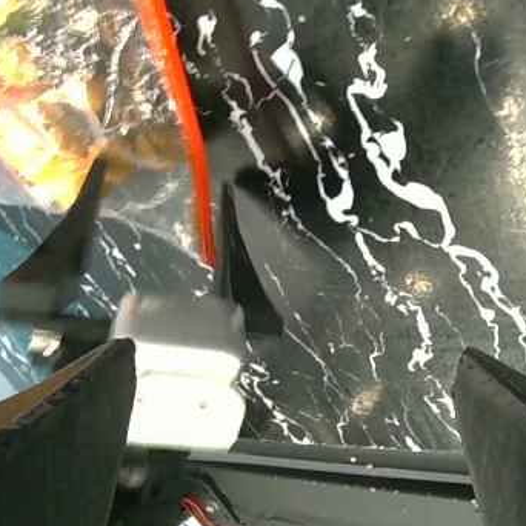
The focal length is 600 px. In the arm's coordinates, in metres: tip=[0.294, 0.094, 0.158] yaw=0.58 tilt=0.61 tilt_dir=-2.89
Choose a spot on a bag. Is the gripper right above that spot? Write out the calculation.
Bag: pixel (28, 71)
Spot straight below the gripper: (491, 130)
Gap right in the image ≈ -0.230 m
Gap up in the image ≈ -0.003 m
Image right, in the arm's axes = (cos(yaw), sin(yaw)) = (cos(0.58), sin(0.58)) = (0.836, 0.548)
Image up, in the arm's axes = (-sin(yaw), cos(yaw)) = (-0.548, 0.836)
Move = gap right × image right + gap up × image up = -0.230 × (0.836, 0.548) + (-0.003) × (-0.548, 0.836) = (-0.191, -0.129) m
New position = tip + move = (0.294, 0.094) + (-0.191, -0.129) = (0.103, -0.035) m
Length of the move = √((-0.191)² + (-0.129)²) = 0.230 m
Lined up (within 0.02 m)? 0.230 ≥ 0.02, so no
